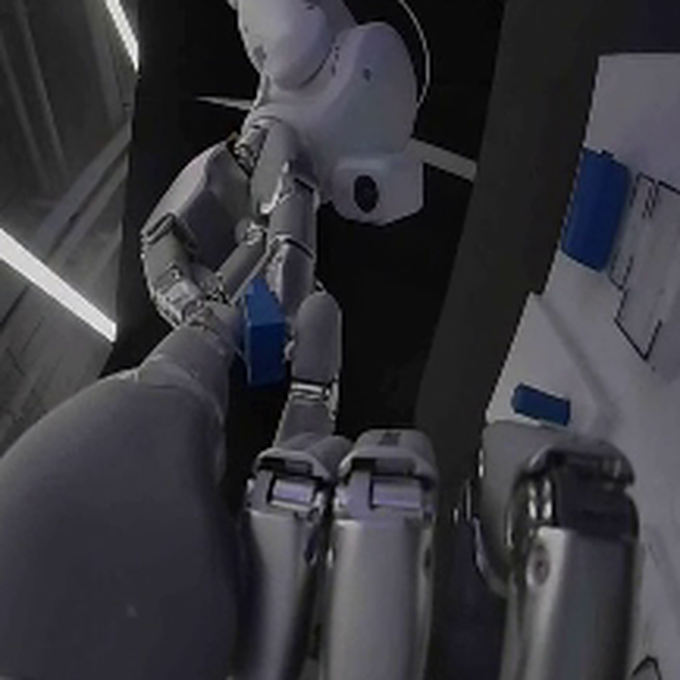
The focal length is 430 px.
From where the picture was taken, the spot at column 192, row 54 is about 123.8 cm away.
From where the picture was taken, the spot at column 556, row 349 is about 30.2 cm away.
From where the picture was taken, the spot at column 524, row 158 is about 49.2 cm away.
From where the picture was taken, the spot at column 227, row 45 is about 121.9 cm away.
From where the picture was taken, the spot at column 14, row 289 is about 182.5 cm away.
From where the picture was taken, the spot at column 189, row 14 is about 121.6 cm away.
